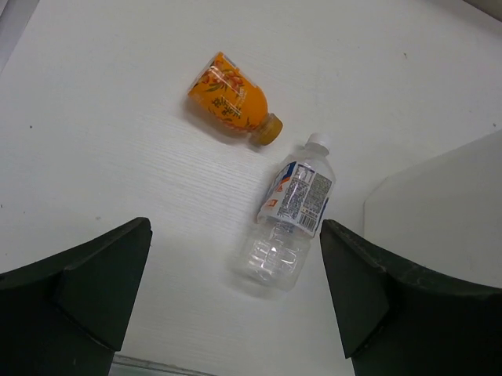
> Is the label narrow enough for fingers limited to a 4 centimeters opening?
no
> Is the orange bottle wider than a width of 8.3 centimeters?
no
> In camera terms, the target is the orange bottle @ (222, 89): what left/right, up/down and forward/back move should the label @ (296, 199) make to get there?
left: 8.2 centimeters, up: 11.9 centimeters and back: 0.9 centimeters
